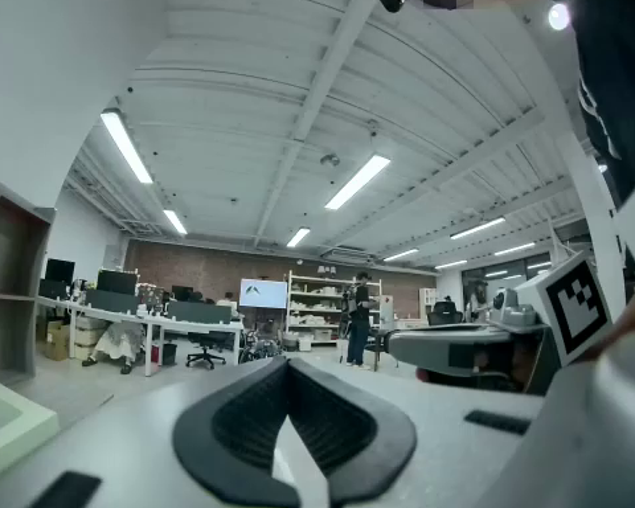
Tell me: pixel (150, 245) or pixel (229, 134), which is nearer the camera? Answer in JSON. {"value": "pixel (229, 134)"}
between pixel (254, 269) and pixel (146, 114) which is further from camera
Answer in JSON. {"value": "pixel (254, 269)"}
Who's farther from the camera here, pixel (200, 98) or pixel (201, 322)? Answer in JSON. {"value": "pixel (201, 322)"}
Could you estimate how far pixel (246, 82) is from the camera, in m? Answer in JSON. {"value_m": 1.39}
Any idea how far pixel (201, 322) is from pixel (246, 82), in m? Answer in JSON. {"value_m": 2.65}
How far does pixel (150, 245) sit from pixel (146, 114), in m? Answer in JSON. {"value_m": 4.12}
